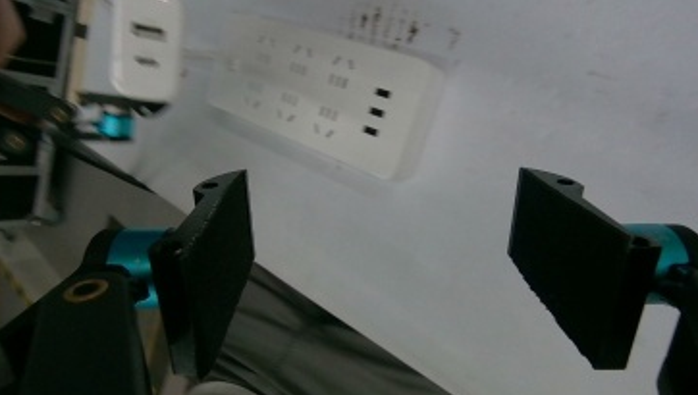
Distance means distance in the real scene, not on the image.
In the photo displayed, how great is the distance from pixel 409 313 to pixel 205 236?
268 millimetres

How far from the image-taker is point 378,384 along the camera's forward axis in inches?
19.52

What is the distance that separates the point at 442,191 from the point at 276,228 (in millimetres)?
164

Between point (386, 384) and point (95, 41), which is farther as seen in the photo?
point (95, 41)

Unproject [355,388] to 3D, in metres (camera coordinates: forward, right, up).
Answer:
(0.514, 0.008, -0.235)

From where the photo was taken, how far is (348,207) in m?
0.350

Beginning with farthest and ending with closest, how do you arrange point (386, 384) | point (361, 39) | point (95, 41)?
point (95, 41) > point (386, 384) > point (361, 39)

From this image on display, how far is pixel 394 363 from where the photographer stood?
19.02 inches

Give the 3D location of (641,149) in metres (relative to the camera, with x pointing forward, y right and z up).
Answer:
(0.243, 0.168, 0.028)

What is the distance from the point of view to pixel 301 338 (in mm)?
558

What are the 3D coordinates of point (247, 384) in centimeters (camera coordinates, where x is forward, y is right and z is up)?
(61.4, -14.9, -27.6)

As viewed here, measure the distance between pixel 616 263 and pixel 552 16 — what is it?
240 millimetres

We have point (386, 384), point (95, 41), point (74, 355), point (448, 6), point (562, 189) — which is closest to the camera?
point (74, 355)

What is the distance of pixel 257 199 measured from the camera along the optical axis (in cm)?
40.5

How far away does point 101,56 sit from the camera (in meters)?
0.547

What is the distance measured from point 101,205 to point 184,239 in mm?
1792

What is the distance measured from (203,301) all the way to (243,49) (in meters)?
0.333

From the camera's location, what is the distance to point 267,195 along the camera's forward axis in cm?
39.9

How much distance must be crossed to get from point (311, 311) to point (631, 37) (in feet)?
1.453

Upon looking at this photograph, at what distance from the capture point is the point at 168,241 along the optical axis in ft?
0.245

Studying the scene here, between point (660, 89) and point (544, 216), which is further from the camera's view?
point (660, 89)

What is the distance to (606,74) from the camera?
251mm

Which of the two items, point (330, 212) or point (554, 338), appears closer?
point (554, 338)
